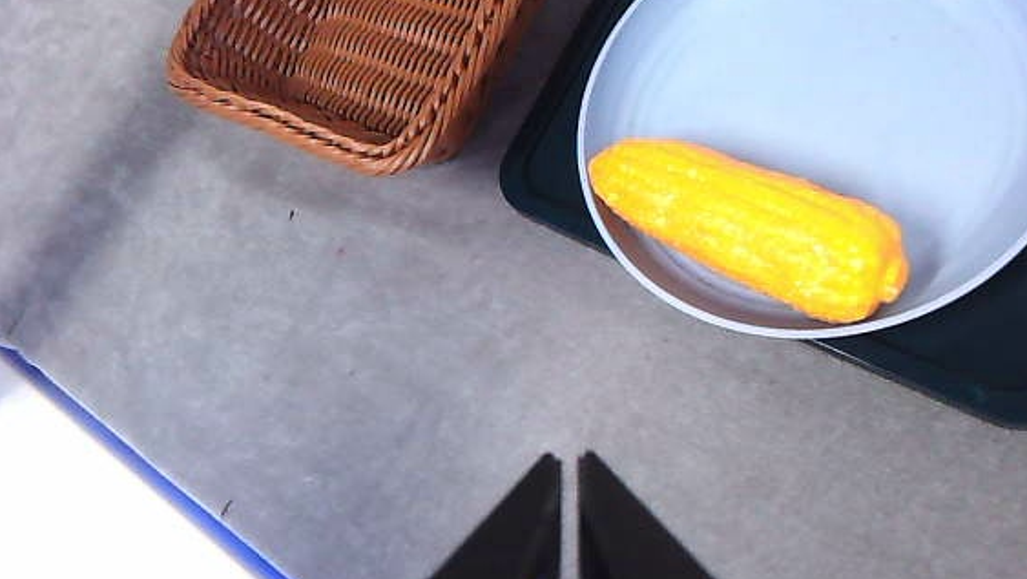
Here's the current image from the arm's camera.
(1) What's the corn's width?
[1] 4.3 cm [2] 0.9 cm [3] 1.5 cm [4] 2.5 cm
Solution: [1] 4.3 cm
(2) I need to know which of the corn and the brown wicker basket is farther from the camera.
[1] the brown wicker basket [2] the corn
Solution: [1] the brown wicker basket
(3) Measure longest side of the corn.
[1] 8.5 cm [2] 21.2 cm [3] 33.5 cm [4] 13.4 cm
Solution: [4] 13.4 cm
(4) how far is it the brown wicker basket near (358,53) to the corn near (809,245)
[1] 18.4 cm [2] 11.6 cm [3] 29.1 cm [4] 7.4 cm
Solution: [3] 29.1 cm
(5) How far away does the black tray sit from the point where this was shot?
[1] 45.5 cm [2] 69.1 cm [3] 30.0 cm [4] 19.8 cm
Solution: [3] 30.0 cm
